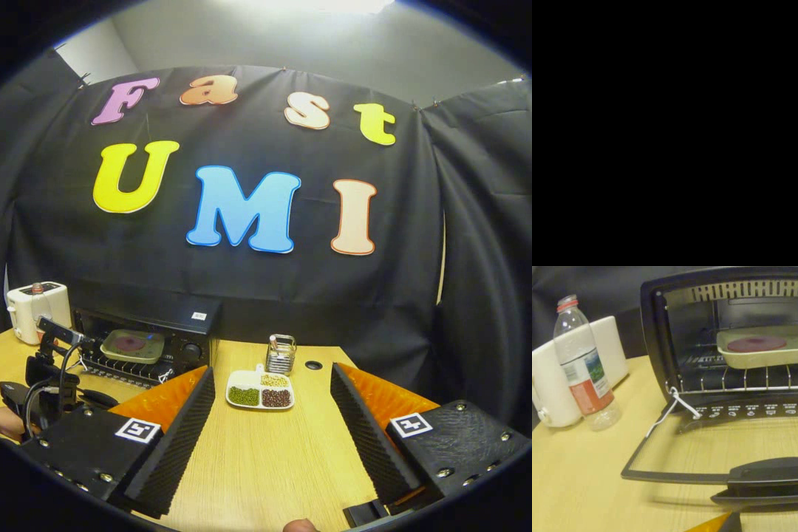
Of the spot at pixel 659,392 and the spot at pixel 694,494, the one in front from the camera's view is the spot at pixel 694,494.
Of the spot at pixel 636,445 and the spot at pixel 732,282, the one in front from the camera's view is the spot at pixel 732,282.
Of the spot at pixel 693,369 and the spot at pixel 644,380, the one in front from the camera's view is the spot at pixel 693,369.
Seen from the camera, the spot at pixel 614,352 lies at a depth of 0.49 m.
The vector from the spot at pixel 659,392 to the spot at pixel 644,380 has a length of 0.09 m.
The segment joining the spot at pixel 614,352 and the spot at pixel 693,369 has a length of 0.25 m.
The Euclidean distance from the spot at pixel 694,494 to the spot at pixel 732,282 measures 0.24 m.
